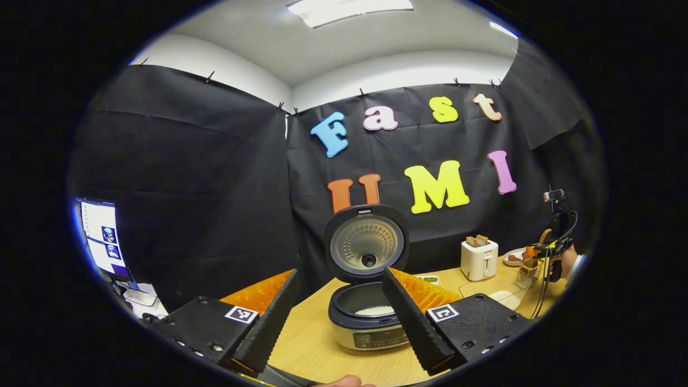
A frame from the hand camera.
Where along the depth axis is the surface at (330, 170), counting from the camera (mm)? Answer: 1132 mm
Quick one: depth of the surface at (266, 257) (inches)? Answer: 33.7 in
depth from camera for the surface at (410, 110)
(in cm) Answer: 103.8 cm
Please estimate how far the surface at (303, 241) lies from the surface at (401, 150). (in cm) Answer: 89.5 cm
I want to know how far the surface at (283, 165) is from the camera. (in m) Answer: 1.137 m
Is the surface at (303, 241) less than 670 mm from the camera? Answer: no
